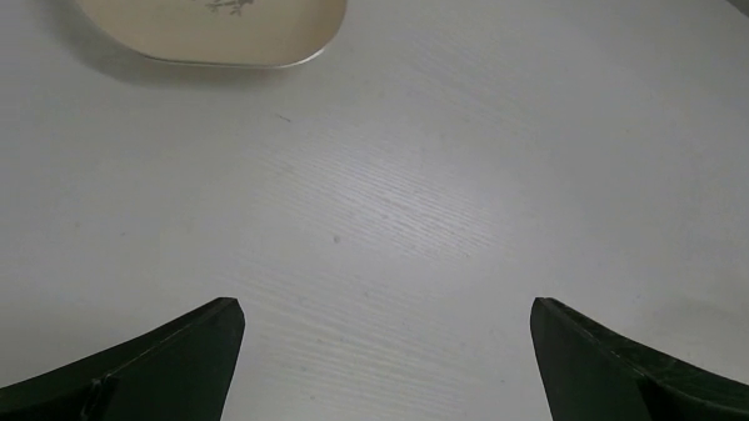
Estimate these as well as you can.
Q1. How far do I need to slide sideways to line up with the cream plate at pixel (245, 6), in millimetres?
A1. From here, 88 millimetres left.

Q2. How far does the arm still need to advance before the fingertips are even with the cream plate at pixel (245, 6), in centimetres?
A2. 21.8 centimetres forward.

